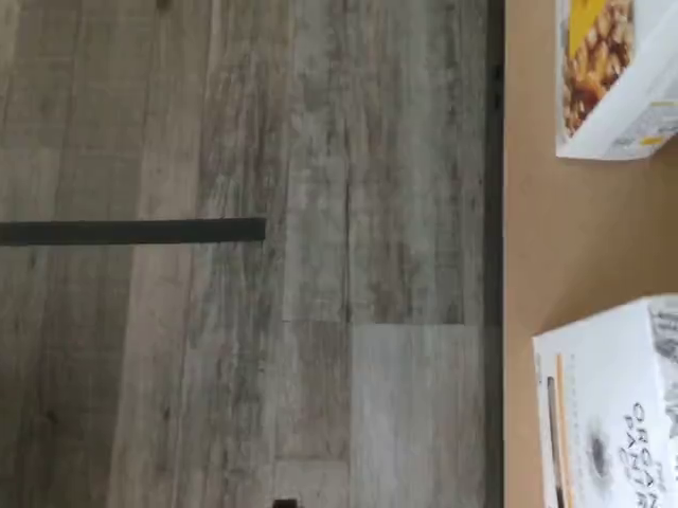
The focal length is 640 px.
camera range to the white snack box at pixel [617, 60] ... 30.6 cm
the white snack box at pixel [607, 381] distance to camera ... 25.6 cm
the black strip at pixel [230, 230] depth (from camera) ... 49.5 cm
